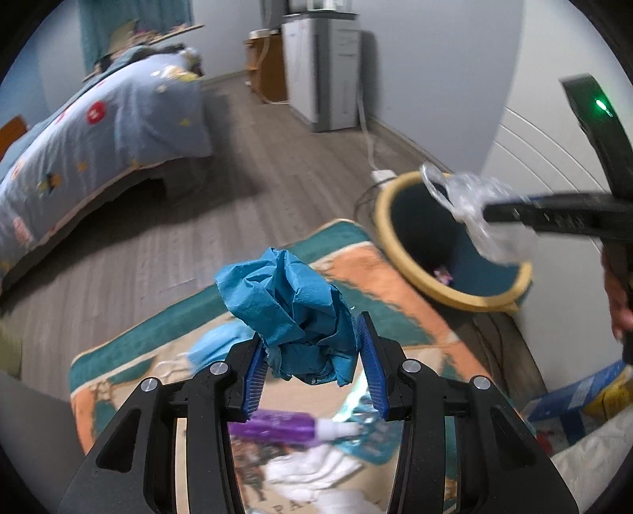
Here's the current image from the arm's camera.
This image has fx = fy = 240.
depth to the surface at <408, 88> = 710 millimetres
the surface at <200, 221> or the surface at <233, 394> in front = the surface at <233, 394>
farther object (the surface at <304, 156> | the surface at <247, 246>) = the surface at <304, 156>
the surface at <478, 227> distance from viewpoint = 180 millimetres
the surface at <469, 343> depth (from camera) = 450 millimetres
